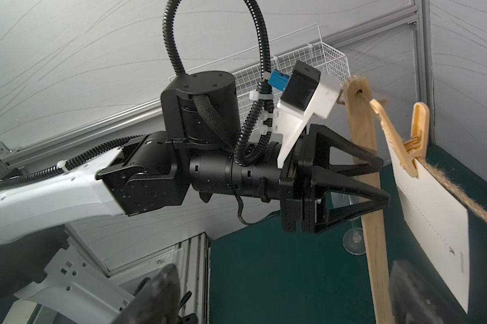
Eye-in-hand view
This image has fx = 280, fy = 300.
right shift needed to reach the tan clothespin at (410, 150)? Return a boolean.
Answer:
True
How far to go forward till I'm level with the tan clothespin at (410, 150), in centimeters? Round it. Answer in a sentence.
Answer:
In the gripper's forward direction, the gap from the tips to the tan clothespin at (410, 150) measures 13 centimeters.
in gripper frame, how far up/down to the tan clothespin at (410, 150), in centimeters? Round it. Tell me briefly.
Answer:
Go 3 centimeters down.
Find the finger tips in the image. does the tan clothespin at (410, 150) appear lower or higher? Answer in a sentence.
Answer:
The tan clothespin at (410, 150) is higher in the image.
